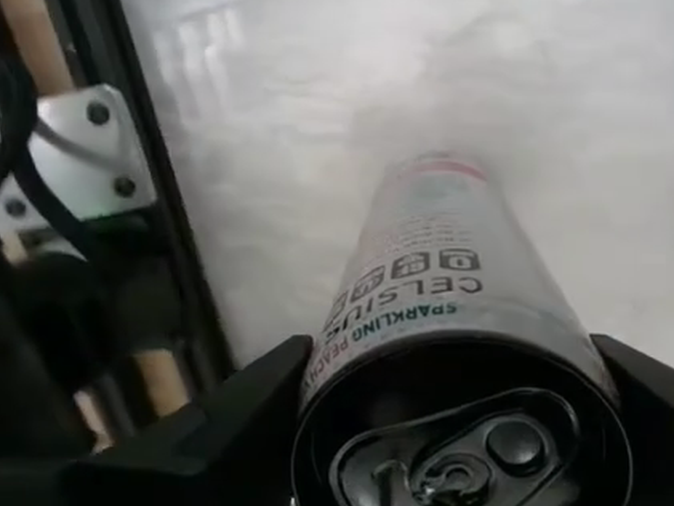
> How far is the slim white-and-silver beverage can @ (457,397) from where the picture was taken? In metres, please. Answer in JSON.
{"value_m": 0.079}
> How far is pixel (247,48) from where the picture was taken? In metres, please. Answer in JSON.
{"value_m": 0.222}
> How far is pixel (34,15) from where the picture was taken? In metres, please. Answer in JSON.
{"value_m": 0.229}
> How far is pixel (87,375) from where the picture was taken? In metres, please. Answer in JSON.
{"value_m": 0.192}
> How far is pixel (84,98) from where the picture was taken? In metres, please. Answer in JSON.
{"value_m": 0.218}
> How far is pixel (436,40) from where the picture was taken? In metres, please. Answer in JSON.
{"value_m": 0.205}
